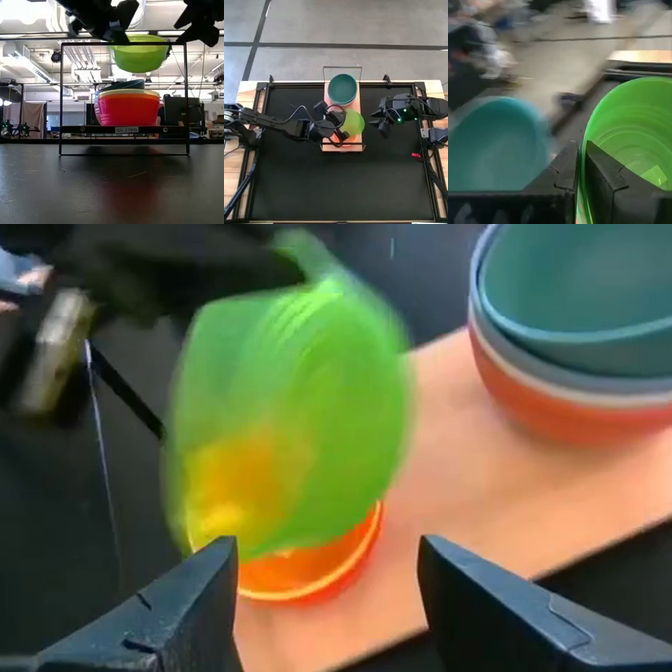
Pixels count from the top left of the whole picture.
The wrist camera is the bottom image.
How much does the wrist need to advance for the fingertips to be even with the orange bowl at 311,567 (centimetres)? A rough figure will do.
about 17 centimetres
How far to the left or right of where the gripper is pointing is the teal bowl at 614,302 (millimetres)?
right by 174 millimetres
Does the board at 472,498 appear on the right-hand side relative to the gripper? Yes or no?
yes
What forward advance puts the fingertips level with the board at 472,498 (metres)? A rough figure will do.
about 0.19 metres
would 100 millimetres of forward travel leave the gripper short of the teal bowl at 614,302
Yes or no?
yes
